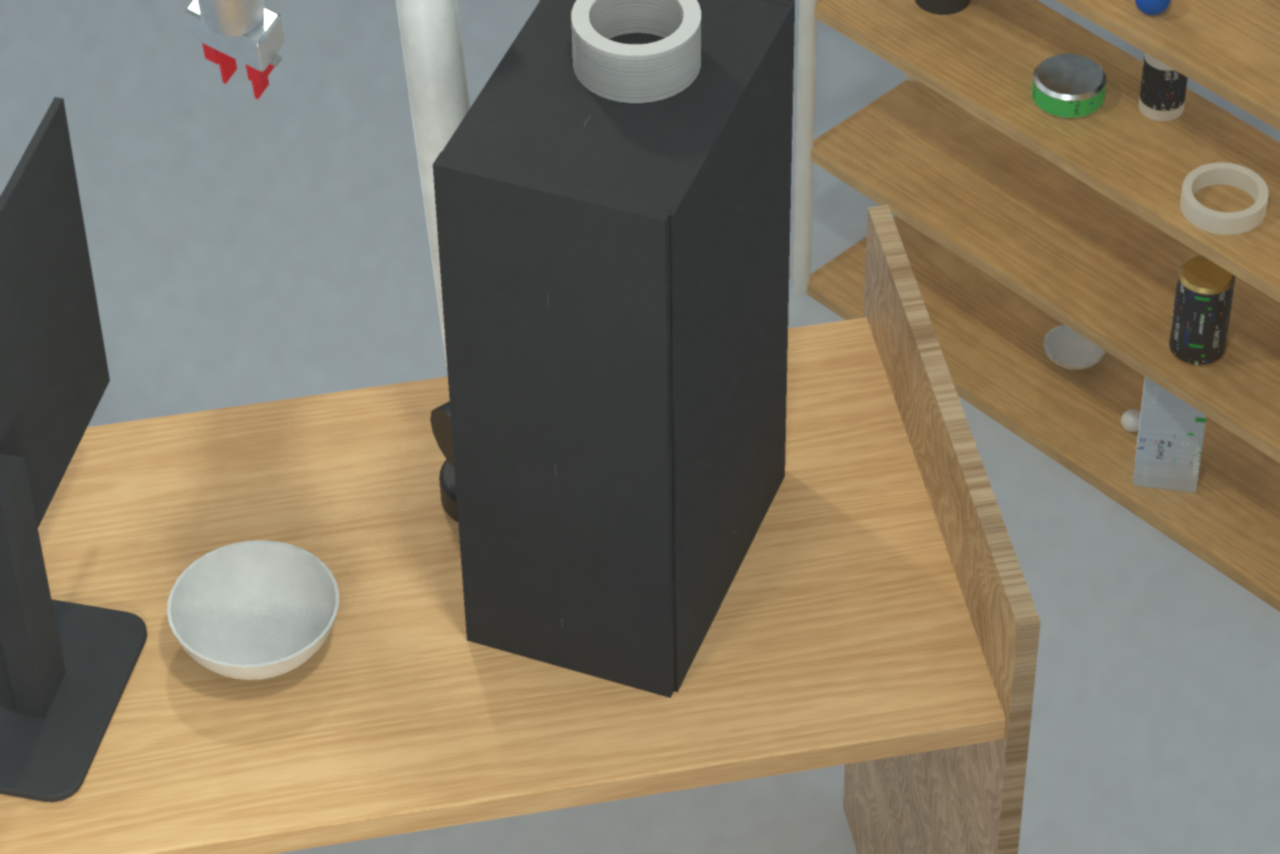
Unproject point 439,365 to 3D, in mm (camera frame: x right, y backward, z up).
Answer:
(-256, -4534, 79)

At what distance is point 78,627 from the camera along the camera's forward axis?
317.6 cm

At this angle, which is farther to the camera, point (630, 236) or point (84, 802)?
point (84, 802)

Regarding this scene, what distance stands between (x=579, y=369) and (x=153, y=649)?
543mm

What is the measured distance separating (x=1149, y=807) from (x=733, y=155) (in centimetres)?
141.0

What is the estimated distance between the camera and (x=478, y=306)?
9.414 feet

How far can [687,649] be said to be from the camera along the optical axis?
10.235 ft

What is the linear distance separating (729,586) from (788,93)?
488 millimetres

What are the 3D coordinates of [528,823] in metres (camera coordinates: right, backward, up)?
(-0.126, -4.000, -0.447)

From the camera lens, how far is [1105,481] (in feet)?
14.258

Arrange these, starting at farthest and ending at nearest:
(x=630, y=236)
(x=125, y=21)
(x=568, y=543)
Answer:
(x=125, y=21) > (x=568, y=543) > (x=630, y=236)

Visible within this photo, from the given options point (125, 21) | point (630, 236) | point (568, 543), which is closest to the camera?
point (630, 236)

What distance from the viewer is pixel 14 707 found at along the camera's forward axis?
3110mm

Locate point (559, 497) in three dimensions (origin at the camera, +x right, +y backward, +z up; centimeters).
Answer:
(-6.8, -299.2, -5.9)

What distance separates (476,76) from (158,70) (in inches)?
17.59

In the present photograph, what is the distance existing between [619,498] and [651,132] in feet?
1.100

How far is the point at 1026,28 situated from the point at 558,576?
1.435 metres

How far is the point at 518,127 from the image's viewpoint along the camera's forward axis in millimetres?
2810

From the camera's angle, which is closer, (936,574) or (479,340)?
(479,340)

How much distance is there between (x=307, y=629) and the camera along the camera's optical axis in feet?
10.406

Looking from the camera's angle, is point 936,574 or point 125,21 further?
point 125,21

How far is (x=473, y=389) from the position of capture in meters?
2.940

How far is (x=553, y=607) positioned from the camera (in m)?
3.094
